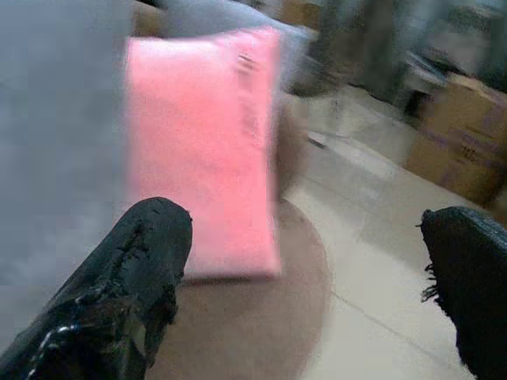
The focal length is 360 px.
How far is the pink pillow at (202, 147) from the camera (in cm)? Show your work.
Physical size ≈ 35.3 cm
Edges: (202, 37), (204, 277)
Size in pixels = sqrt((204 - 202)^2 + (277 - 37)^2) = 240 px
Depth = focal length * physical size / size in pixels = 360 * 35.3 / 240 = 52.9 cm
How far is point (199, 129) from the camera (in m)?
0.481
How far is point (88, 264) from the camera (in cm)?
6.7
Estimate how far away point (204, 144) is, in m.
0.484
